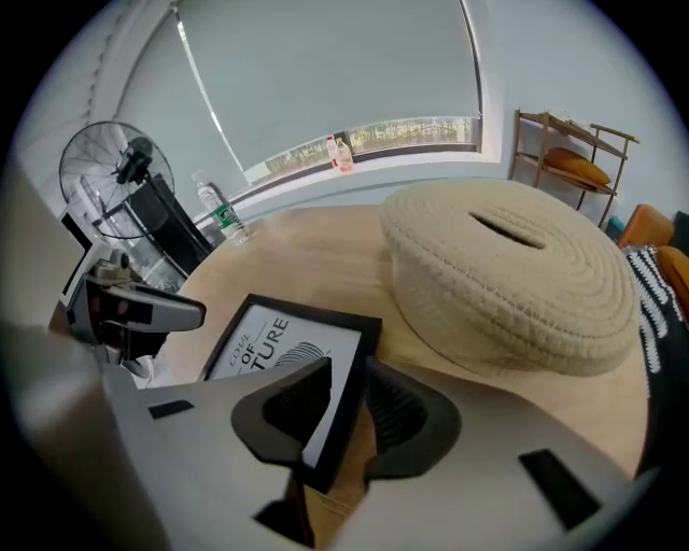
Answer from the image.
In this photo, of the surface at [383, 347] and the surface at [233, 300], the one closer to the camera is the surface at [383, 347].
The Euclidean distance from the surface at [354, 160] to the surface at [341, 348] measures 54.1 in.
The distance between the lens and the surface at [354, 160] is 44.1 in.
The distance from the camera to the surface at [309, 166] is 49.5 in.
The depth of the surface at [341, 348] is 5.9 in.
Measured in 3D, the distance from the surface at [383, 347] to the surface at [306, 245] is 9.5 in.
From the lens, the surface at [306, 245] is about 12.5 in away.
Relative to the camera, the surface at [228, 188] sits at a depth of 54.8 in.
